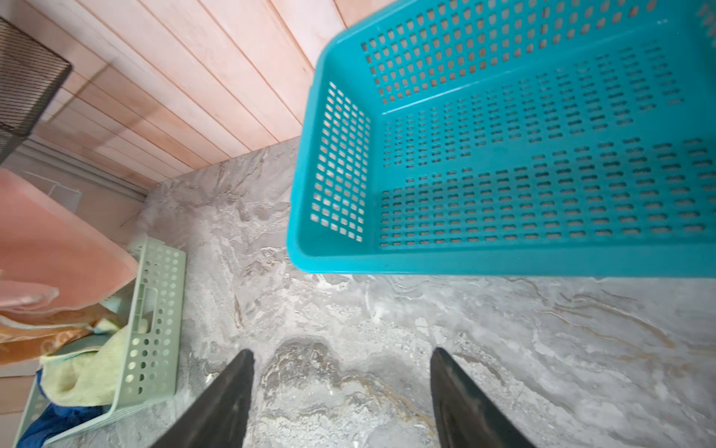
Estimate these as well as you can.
**How far off is the point at (318, 422) from whoever took this picture? No need to be exact. Spell it out.**
Ten inches

**Of the point at (430, 165) and the point at (513, 242), which lies nearer to the camera?**
The point at (513, 242)

**How distant is the point at (334, 410) from the point at (345, 229)? No need to be exact. Spell it out.**
Seven inches

**Depth reading at the point at (345, 229)? No need to be exact. Spell it out.**
Eleven inches

**Camera-to-point at (478, 176) range? No need to be exact. Spell it out.**
Ten inches

**Check whether the distance from the camera to the point at (323, 364) exceeds 7 inches. (yes/no)**
Yes

**Could you tell me how far apart the point at (323, 364) and the point at (478, 176) really are? No need to be exact. Spell it out.**
Ten inches

